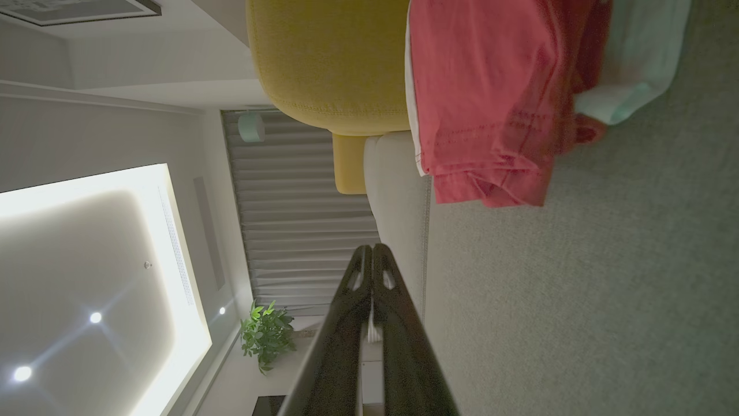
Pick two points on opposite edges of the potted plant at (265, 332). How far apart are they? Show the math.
Real span ≈ 71.3 cm
Edge pixels: (243, 350), (288, 315)
Apparent span = √((288 - 243)² + (350 - 315)²) = 57 px
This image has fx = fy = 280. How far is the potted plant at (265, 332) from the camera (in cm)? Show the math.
Depth = focal length × real span / apparent span = 280 × 71.3 / 57 = 350.2 cm
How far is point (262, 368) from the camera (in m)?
3.39
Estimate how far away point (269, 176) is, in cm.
382.5
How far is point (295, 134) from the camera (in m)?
3.68
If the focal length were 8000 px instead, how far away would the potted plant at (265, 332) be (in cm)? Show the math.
Depth = focal length × real span / apparent span = 8000 × 71.3 / 57 = 10007.0 cm
